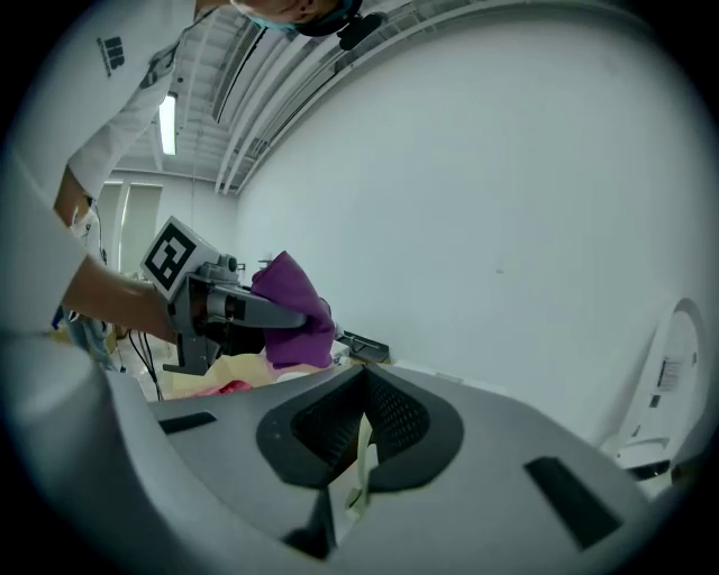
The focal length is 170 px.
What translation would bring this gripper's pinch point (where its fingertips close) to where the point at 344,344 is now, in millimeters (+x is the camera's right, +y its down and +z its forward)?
(-87, 266, 731)

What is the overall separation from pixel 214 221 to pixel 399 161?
3599 mm

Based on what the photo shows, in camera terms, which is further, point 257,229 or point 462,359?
point 257,229

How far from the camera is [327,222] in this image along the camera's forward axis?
99.6 centimetres

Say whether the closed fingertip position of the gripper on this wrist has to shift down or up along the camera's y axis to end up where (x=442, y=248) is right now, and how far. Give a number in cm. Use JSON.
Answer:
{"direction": "up", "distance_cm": 17.7}

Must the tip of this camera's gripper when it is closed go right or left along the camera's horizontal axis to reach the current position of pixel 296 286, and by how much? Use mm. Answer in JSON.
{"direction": "left", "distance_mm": 56}

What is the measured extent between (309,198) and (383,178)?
63.7 cm

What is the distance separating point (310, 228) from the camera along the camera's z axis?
111.3 cm

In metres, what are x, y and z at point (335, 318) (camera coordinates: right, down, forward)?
(-0.159, 0.211, 0.967)

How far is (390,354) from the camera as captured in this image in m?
0.731

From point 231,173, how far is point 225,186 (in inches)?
22.76

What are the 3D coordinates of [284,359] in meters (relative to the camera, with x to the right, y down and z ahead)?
(-0.079, 0.079, 0.153)

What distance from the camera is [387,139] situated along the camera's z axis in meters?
0.703

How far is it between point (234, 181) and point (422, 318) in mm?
3880

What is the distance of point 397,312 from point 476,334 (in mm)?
324

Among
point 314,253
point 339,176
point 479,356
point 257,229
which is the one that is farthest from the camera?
point 257,229

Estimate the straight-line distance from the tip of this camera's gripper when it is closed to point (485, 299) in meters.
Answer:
0.563

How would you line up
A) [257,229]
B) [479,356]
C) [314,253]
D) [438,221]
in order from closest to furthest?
[479,356] → [438,221] → [314,253] → [257,229]

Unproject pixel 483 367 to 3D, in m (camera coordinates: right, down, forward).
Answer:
(0.422, 0.299, 0.479)

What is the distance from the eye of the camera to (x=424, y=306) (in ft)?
2.076

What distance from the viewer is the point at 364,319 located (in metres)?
0.827

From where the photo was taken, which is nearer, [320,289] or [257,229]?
[320,289]

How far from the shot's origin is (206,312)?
133mm

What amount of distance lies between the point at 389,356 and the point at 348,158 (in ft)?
3.630

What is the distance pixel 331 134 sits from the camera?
3.213 ft

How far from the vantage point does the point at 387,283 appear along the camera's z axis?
739 mm

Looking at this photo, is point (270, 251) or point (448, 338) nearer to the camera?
point (448, 338)
